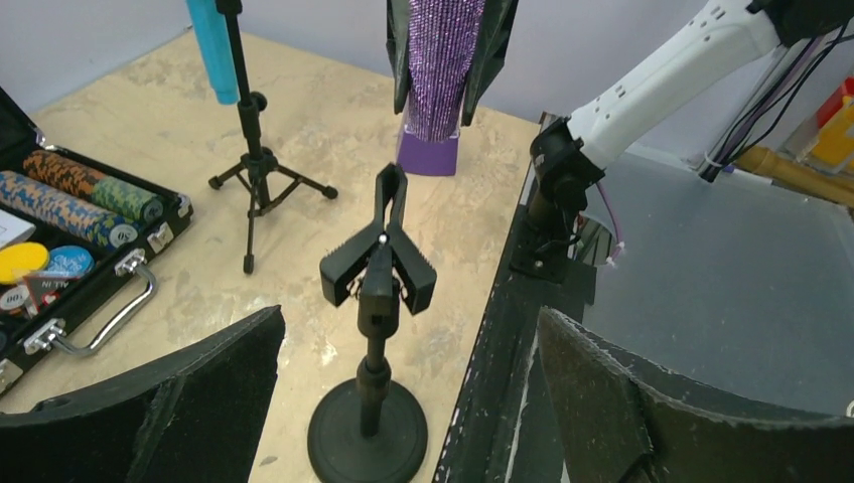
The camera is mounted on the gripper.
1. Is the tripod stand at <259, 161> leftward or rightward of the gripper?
Aligning the TCP with the tripod stand at <259, 161> requires a shift to the left.
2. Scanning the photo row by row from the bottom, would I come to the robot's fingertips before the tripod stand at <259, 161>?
Yes.
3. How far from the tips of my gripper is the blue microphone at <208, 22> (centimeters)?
Straight-line range from the fingertips to the blue microphone at <208, 22>: 43.4 centimeters.
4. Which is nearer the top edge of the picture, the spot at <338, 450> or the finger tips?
The finger tips are nearer the top of the picture than the spot at <338, 450>.
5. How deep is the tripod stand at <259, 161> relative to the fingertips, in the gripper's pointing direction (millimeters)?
Along the tool axis, the tripod stand at <259, 161> sits beyond the tool tip by 313 millimeters.
